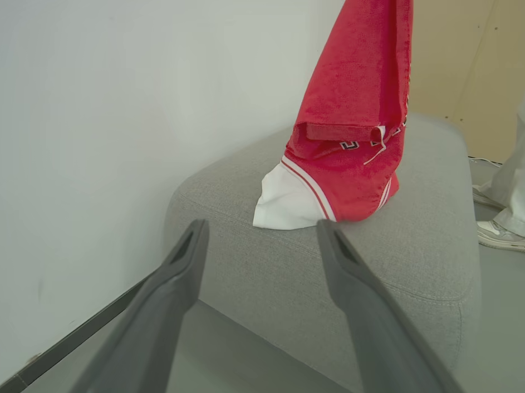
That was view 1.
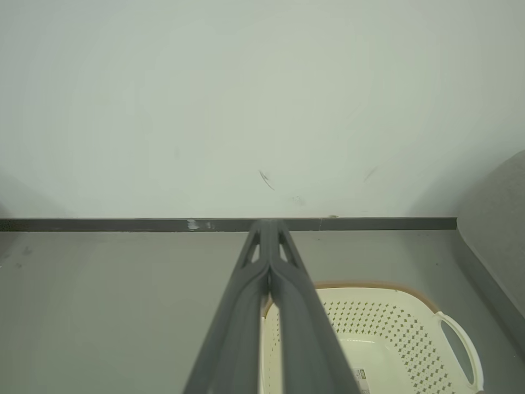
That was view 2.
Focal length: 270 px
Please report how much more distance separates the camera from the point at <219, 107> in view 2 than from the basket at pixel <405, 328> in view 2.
About 9.0 centimeters further away.
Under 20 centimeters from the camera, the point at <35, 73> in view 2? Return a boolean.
False
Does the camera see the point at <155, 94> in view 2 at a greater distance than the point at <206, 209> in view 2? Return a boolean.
False
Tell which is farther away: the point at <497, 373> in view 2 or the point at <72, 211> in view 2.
The point at <72, 211> in view 2 is the farther one.
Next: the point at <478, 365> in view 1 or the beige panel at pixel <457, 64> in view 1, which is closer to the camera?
The point at <478, 365> in view 1 is nearer the lens.
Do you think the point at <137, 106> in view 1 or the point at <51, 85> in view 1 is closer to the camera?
The point at <51, 85> in view 1, I think.
